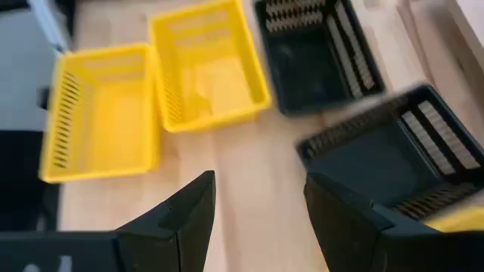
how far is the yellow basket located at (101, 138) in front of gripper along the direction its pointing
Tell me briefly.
Around 20.3 centimetres to go.
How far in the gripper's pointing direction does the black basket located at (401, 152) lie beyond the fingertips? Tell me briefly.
16.6 centimetres in the pointing direction.
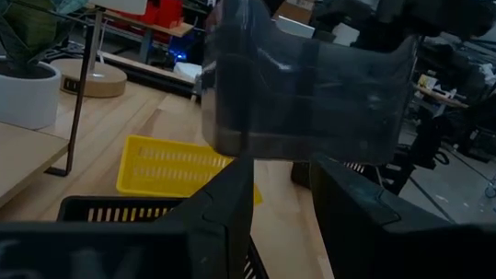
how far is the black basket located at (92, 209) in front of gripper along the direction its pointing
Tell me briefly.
Around 12.3 centimetres to go.
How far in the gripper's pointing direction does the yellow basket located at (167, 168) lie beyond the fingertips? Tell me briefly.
25.3 centimetres in the pointing direction.
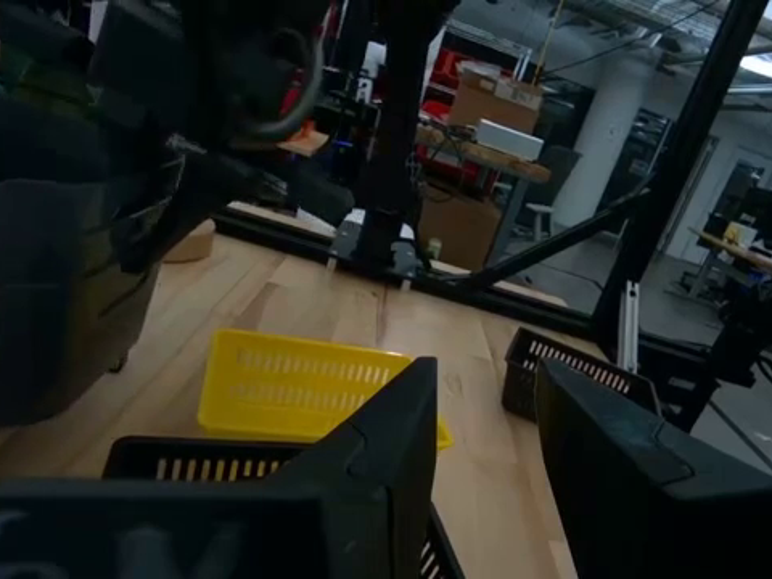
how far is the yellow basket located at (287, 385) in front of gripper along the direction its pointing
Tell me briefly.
Around 25.1 centimetres to go.
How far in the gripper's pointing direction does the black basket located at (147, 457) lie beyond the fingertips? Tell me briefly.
11.7 centimetres in the pointing direction.
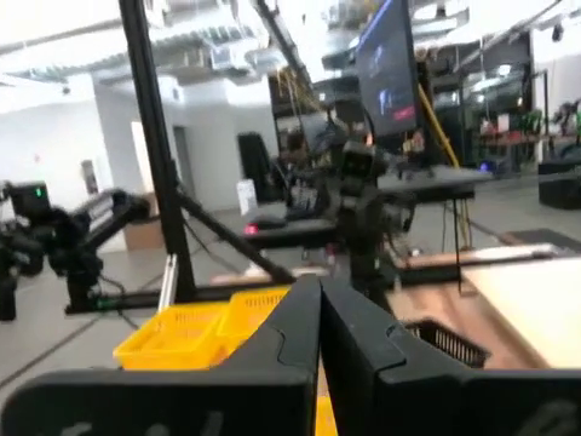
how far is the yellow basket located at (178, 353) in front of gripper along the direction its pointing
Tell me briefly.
Around 30.0 centimetres to go.
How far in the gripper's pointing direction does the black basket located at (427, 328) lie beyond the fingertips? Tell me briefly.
29.7 centimetres in the pointing direction.
